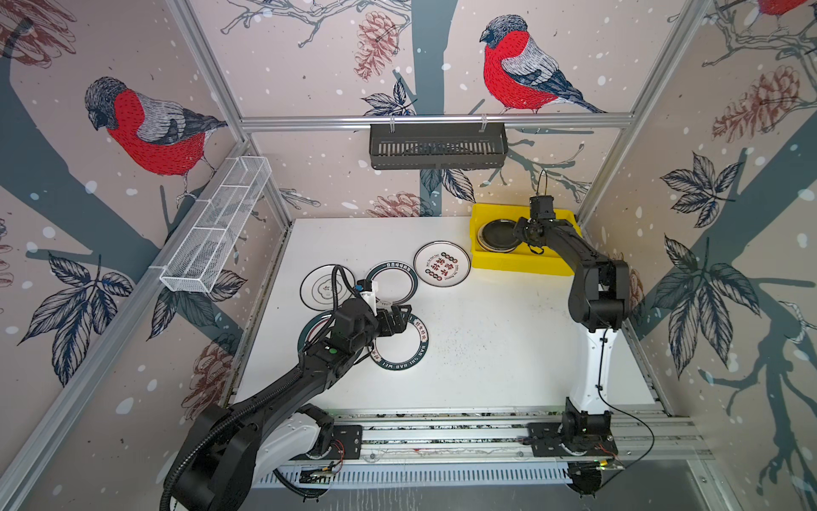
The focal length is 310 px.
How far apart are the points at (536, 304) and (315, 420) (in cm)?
71.9
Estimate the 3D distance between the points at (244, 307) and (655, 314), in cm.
124.9
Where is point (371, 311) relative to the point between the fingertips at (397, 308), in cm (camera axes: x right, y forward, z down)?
-5.9, -7.2, -0.6
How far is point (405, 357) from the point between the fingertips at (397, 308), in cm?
14.9
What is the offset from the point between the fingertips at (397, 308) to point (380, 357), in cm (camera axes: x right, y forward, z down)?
-5.0, 2.7, 14.3
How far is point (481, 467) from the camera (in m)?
0.715
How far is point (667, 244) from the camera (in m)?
0.832
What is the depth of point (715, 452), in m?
0.728
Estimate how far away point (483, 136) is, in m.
0.964
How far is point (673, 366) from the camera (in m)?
0.821
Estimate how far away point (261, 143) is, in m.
1.033
